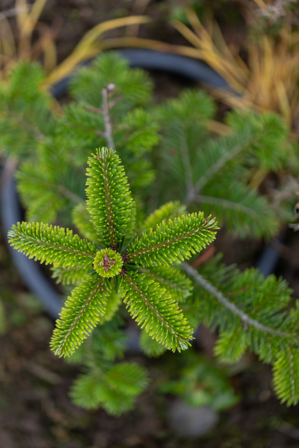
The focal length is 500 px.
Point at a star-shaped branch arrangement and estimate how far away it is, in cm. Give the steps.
Location: (117, 260)
Endpoints: (17, 223), (191, 334)
Apparent size = √((191 - 17)² + (334 - 223)²) = 206 px
Real size ≈ 13.6 cm
Depth = focal length · real size / apparent size = 500 · 13.6 / 206 = 33.0 cm
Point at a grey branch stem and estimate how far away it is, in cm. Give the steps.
Location: (229, 303)
Endpoints: (181, 265), (287, 337)
Apparent size = √((287 - 181)² + (337 - 265)²) = 128 px
Real size ≈ 10.3 cm
Depth = focal length · real size / apparent size = 500 · 10.3 / 128 = 40.2 cm
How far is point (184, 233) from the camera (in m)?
0.320
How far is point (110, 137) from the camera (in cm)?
41.5
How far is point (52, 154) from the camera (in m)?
0.461
